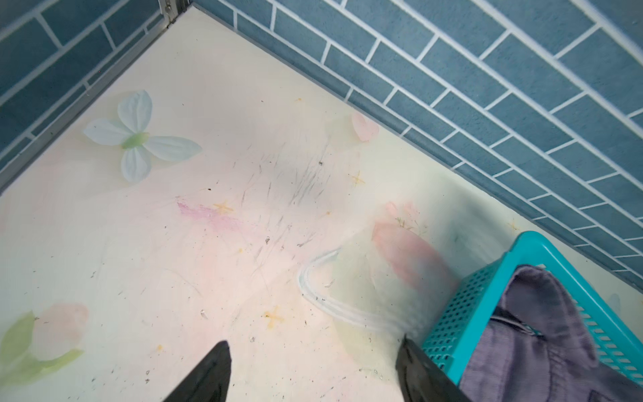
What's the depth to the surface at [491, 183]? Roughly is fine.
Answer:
Estimated at 43 centimetres.
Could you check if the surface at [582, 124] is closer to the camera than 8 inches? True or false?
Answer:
False
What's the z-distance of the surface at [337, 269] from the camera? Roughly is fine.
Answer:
30 centimetres.
